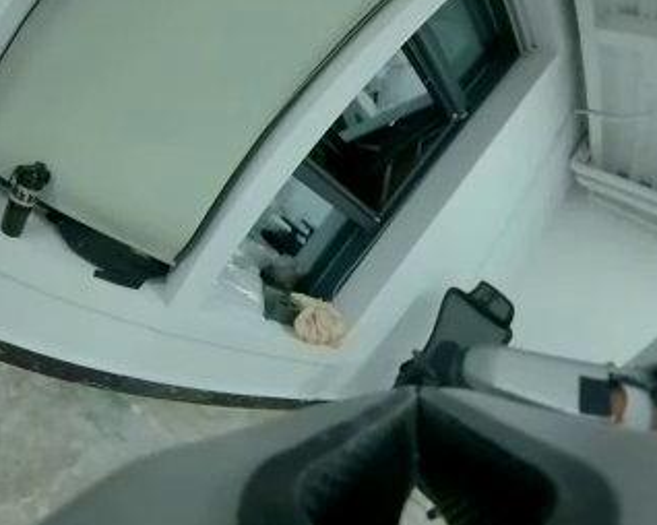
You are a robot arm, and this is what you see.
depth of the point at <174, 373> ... 1.1 metres
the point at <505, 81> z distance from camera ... 1.3 metres
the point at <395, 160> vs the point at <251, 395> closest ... the point at <251, 395>
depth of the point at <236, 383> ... 1.2 metres
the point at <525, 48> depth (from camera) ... 1.2 metres
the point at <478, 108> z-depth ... 1.3 metres
